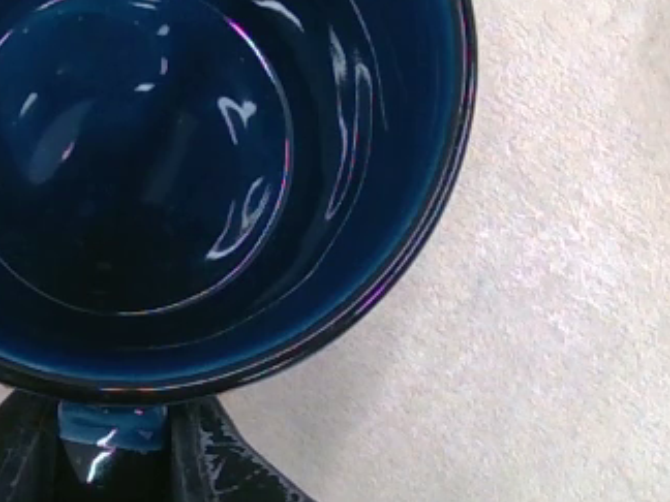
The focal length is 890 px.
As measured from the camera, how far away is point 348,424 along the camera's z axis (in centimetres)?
20.8

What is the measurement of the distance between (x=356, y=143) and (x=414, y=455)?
95 mm

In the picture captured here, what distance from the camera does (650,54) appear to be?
234mm

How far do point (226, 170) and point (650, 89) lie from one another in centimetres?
12.1

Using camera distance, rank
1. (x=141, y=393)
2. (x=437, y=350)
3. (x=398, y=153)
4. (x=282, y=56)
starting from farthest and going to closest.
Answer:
(x=437, y=350)
(x=282, y=56)
(x=398, y=153)
(x=141, y=393)

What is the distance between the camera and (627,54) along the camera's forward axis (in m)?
0.233

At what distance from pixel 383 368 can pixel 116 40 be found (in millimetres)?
99

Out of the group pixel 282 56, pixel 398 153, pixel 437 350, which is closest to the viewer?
pixel 398 153

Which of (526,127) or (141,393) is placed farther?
(526,127)

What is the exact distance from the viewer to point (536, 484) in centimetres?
21.9

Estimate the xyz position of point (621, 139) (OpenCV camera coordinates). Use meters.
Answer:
(0.068, -0.027, 0.231)

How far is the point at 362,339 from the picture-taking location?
0.210m

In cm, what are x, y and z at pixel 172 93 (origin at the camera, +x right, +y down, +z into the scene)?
(-3.0, -2.9, 16.0)

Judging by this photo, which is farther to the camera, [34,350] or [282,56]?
[282,56]

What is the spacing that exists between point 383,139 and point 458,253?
8.7 centimetres

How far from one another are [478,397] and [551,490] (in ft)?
0.090

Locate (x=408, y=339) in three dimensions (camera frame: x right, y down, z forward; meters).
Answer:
(0.016, 0.021, 0.213)

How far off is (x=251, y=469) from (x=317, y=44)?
0.076m

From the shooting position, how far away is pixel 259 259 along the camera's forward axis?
0.162 m

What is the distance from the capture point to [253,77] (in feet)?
0.526

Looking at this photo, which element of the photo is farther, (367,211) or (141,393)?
(367,211)

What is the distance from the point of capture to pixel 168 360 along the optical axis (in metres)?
0.118

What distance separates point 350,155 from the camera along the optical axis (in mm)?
145
